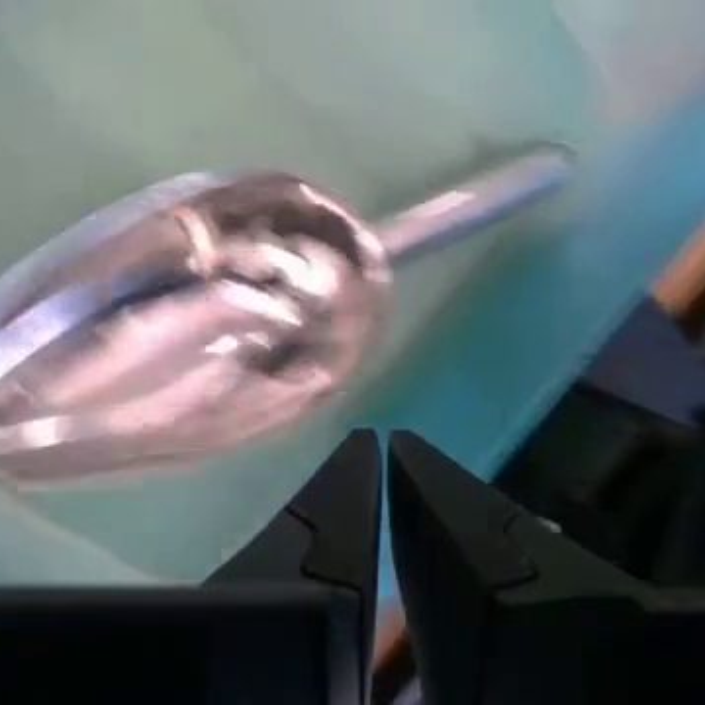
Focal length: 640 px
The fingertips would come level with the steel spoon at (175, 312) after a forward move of 4.8 centimeters.
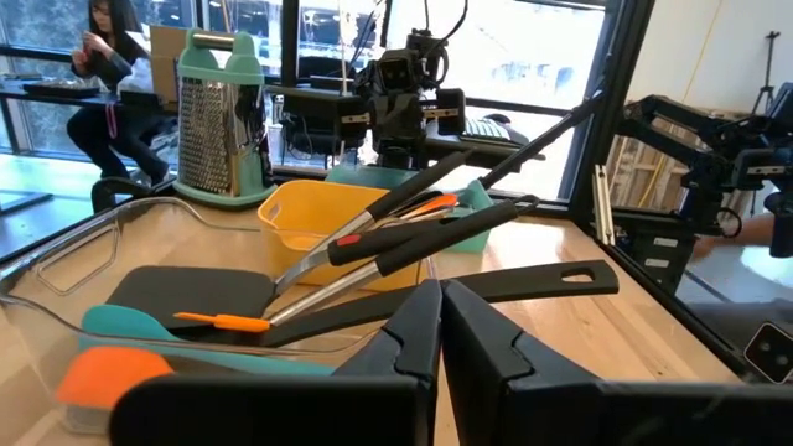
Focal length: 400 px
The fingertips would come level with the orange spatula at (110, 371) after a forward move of 11.2 centimeters.
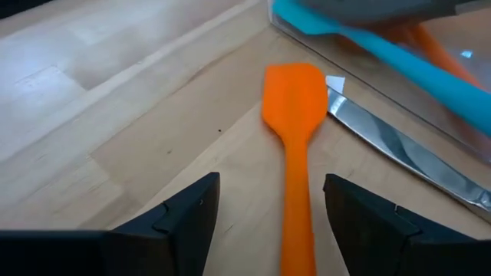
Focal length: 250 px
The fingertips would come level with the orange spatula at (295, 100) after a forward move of 4.0 centimeters.
